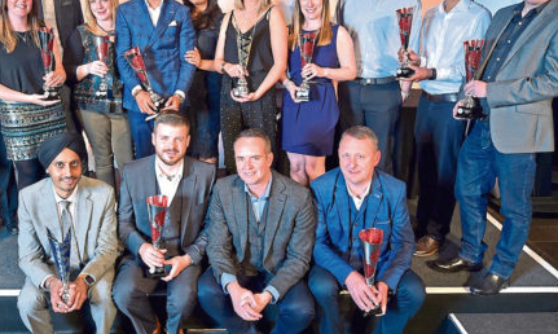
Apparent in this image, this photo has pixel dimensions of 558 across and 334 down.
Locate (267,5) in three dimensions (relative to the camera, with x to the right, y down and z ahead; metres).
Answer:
(-0.08, -1.01, 3.16)

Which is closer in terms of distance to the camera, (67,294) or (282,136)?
(67,294)

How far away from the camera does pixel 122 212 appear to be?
2.77 metres

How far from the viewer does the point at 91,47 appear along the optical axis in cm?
322

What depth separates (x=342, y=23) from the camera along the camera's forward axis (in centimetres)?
345

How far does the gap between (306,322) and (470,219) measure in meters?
1.20

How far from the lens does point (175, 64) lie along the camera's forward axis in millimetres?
3240

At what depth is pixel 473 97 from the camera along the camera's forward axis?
2814 millimetres

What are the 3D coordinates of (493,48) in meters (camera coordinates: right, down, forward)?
(1.15, -0.64, 2.80)

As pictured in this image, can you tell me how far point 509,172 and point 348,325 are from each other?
1.21 m

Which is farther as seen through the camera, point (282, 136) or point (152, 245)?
point (282, 136)

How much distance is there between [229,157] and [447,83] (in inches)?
58.0

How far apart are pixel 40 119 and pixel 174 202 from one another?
3.51 ft

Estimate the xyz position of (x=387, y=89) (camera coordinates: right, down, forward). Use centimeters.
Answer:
(70, -50, 335)

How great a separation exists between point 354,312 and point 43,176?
7.05 feet

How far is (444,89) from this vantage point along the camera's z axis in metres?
3.21

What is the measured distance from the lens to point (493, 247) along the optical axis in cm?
353

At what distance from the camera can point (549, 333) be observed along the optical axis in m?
2.86

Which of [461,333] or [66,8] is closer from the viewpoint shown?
[461,333]

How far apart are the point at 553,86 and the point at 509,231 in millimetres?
821

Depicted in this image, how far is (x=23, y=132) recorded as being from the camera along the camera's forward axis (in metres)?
2.99
